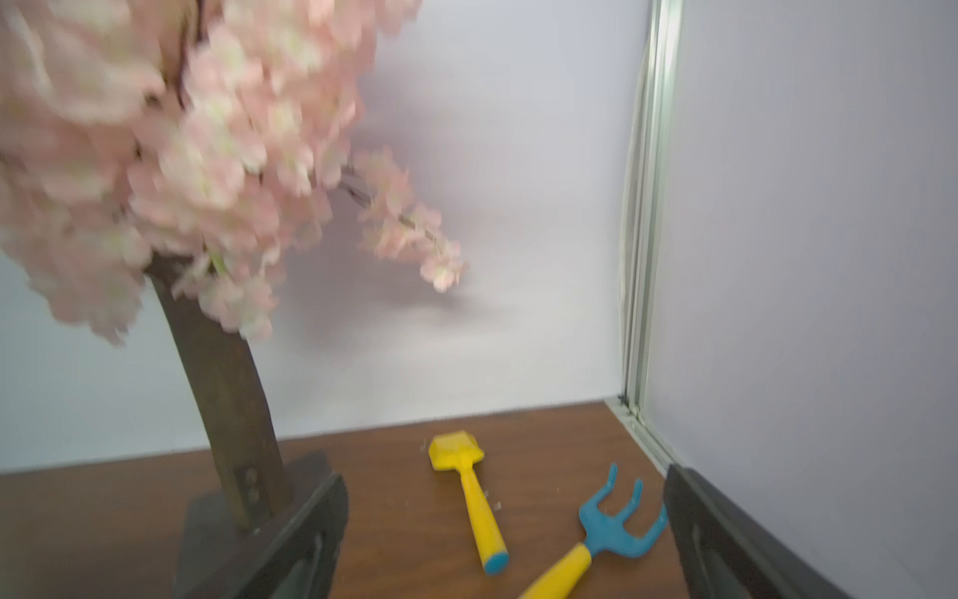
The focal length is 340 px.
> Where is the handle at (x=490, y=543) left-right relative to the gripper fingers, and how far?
left by 0.2 centimeters
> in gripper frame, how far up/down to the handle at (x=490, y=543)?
down by 24.5 centimeters
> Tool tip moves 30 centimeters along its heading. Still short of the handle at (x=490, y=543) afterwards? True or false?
false
